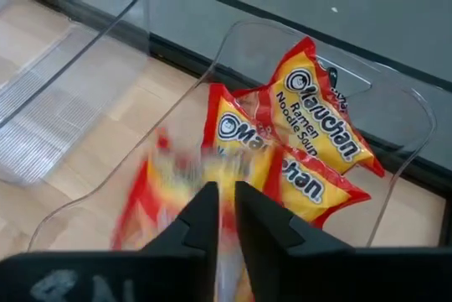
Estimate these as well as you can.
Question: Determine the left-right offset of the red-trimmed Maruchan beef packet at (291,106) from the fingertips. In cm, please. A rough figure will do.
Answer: right: 7cm

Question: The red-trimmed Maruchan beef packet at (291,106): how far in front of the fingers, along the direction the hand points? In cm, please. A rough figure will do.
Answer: 13cm

